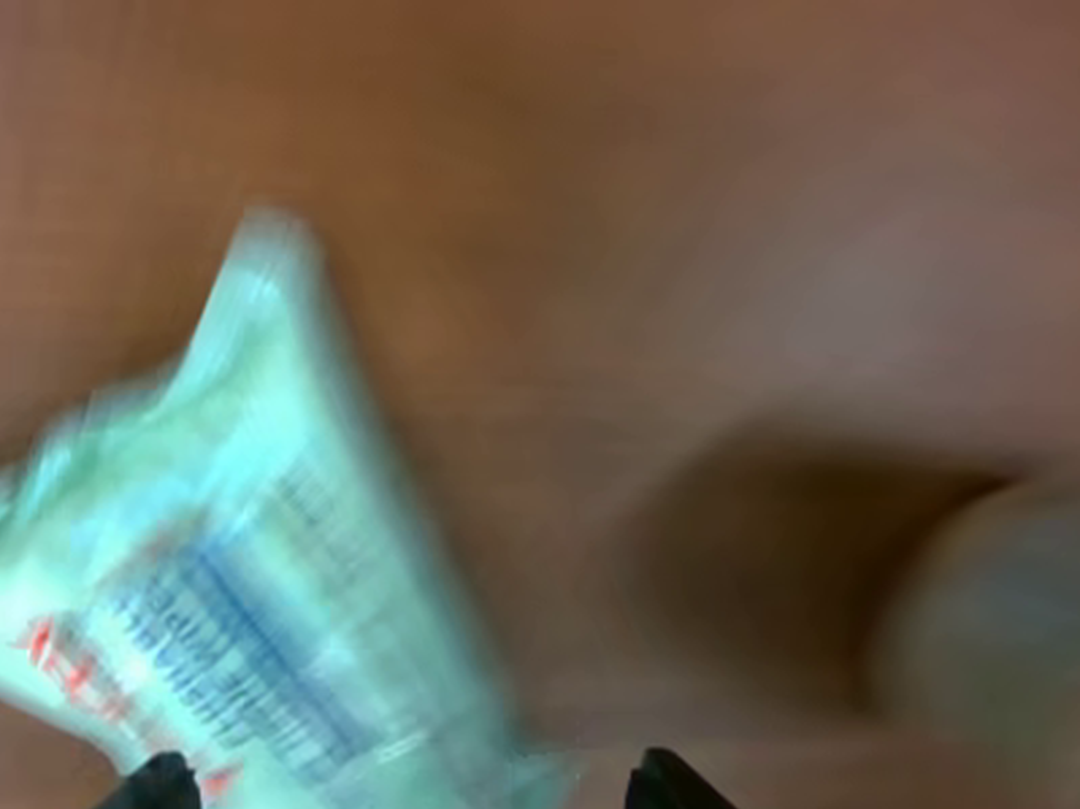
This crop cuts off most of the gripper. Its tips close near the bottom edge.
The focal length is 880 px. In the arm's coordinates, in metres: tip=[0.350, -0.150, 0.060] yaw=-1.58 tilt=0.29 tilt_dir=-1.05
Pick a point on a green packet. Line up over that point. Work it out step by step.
Green packet: pixel (185, 585)
Where the gripper would land: (313, 549)
Gap right in the image ≈ -0.024 m
Gap up in the image ≈ 0.004 m
Image right, in the arm's axes = (cos(yaw), sin(yaw)) = (cos(-1.58), sin(-1.58)) = (-0.009, -1.000)
Image up, in the arm's axes = (-sin(yaw), cos(yaw)) = (1.000, -0.009)
Move = gap right * image right + gap up * image up = -0.024 * (-0.009, -1.000) + 0.004 * (1.000, -0.009) = (0.004, 0.024) m
New position = tip + move = (0.350, -0.150) + (0.004, 0.024) = (0.354, -0.126) m
Length of the move = sqrt(0.004^2 + 0.024^2) = 0.024 m
Already lined up (within 0.02 m)? 0.024 >= 0.02, so no
